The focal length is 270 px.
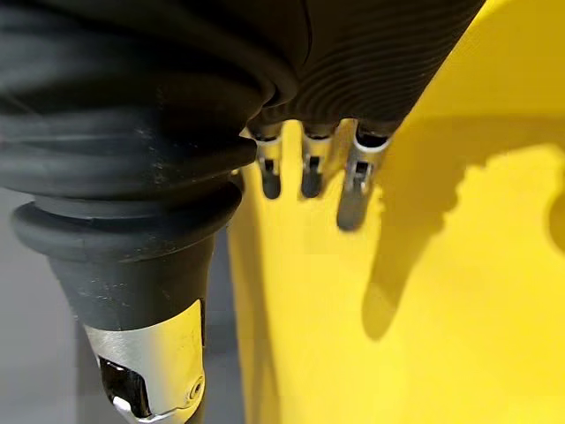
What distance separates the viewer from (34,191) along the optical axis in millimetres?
48

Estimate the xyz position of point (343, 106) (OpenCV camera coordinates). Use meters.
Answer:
(0.020, -0.035, 0.080)

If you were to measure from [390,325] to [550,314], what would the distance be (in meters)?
0.066

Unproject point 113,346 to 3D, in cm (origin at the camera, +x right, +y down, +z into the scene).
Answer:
(-4.0, 3.0, 6.5)

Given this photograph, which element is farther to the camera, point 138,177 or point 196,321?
point 196,321

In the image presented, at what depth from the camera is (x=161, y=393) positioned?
0.241 ft

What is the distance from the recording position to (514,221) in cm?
7.9

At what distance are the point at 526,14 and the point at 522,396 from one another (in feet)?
0.412

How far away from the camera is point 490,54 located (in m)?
0.095

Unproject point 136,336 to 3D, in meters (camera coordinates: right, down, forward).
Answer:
(-0.034, 0.027, 0.065)

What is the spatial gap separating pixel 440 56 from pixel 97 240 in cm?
8.3

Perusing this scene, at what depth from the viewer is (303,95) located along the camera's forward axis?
0.075 metres

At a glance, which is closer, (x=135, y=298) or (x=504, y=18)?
(x=135, y=298)

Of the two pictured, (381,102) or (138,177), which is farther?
(381,102)

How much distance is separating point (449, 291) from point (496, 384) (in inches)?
1.24

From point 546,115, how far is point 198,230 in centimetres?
11.0

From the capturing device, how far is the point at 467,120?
103mm

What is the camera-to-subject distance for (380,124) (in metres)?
0.090

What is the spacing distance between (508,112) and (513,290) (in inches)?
2.37

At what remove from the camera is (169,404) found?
0.075 metres

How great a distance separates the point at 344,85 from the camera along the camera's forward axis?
7.0cm
